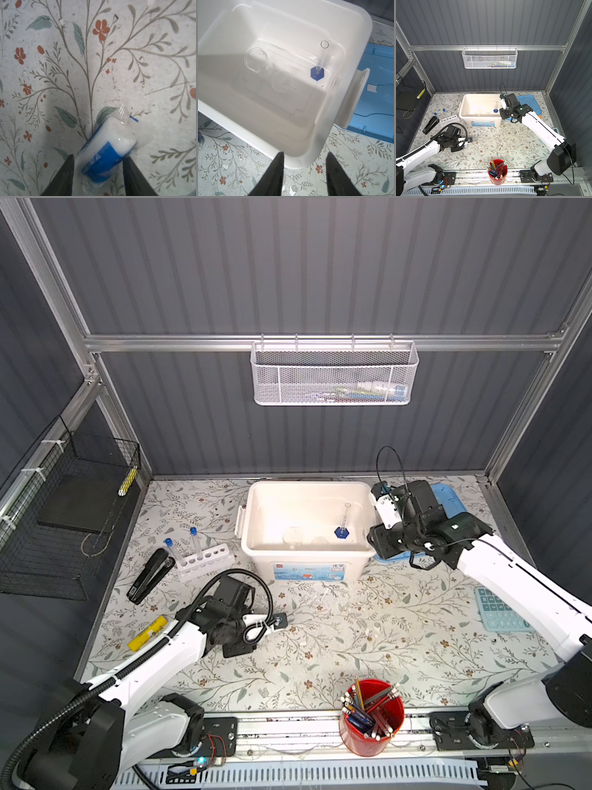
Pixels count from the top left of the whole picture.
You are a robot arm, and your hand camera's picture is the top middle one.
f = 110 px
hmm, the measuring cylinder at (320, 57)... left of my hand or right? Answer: right
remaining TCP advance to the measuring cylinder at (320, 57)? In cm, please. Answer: 18.6 cm
